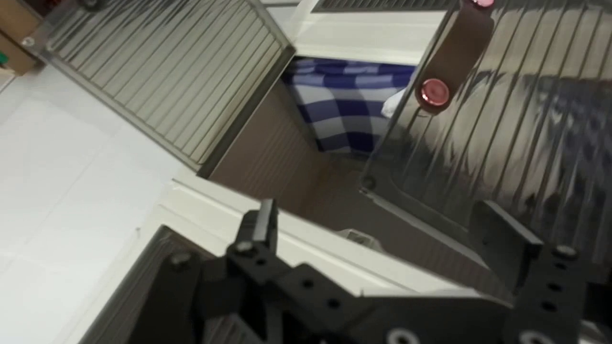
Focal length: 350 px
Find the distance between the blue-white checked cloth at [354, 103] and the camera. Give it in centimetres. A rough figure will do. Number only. 49
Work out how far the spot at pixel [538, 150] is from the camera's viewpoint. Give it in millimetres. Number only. 275
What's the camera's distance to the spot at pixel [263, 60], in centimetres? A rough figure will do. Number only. 44
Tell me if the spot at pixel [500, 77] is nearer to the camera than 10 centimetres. no
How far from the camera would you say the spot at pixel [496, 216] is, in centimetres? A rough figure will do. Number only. 14
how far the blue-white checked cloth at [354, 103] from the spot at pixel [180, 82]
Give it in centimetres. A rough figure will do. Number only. 23
